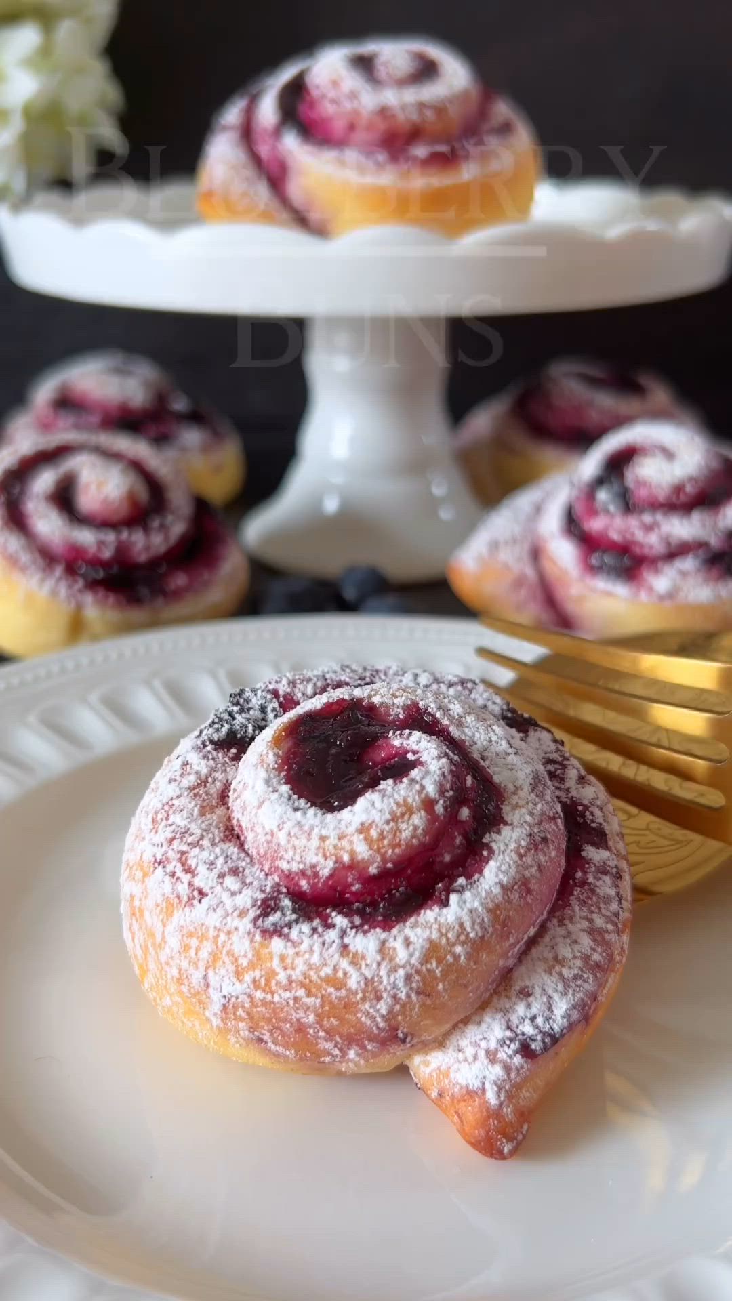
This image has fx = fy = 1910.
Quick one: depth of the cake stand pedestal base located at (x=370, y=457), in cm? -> 53.6 centimetres
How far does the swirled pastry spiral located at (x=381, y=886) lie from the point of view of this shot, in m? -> 0.285 metres
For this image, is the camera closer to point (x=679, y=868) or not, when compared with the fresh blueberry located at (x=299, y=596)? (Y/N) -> Y
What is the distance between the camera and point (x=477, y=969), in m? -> 0.283 metres
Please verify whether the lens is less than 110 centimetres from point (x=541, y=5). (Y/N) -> Y
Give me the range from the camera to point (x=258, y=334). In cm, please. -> 68.3 centimetres
